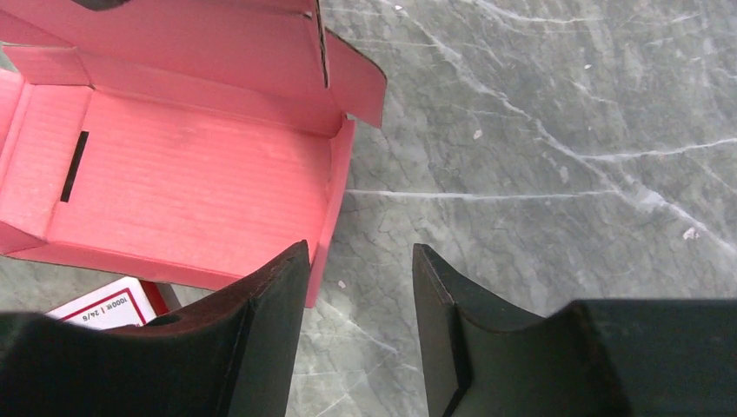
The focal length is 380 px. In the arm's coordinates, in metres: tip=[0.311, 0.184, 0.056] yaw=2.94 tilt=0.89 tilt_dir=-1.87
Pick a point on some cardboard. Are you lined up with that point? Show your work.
Cardboard: at (177, 128)
Where the gripper would land if lowered straight down: (354, 243)
Error right in the image ≈ -0.086 m
Error up in the image ≈ 0.058 m
Image right, in the arm's axes = (cos(yaw), sin(yaw)) = (cos(2.94), sin(2.94)) = (-0.980, 0.200)
Image up, in the arm's axes = (-sin(yaw), cos(yaw)) = (-0.200, -0.980)
Move = error right × image right + error up × image up = -0.086 × (-0.980, 0.200) + 0.058 × (-0.200, -0.980) = (0.073, -0.074) m
Target = tip + move = (0.311, 0.184) + (0.073, -0.074) = (0.384, 0.110) m
Length of the move = √(0.073² + (-0.074)²) = 0.104 m
Lined up (within 0.02 m)? 0.104 ≥ 0.02, so no
